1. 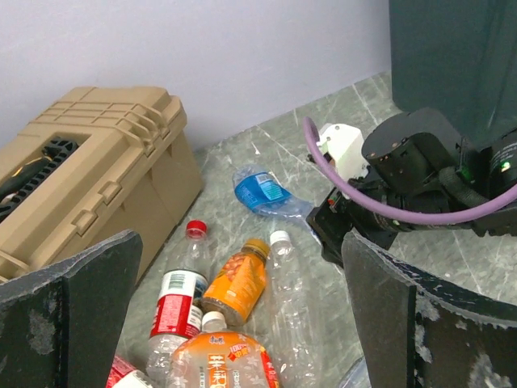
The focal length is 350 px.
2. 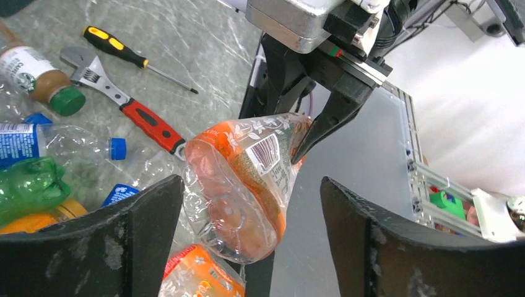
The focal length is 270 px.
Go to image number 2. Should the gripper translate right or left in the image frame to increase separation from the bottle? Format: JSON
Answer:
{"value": "right"}
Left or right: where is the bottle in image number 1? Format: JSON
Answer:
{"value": "left"}
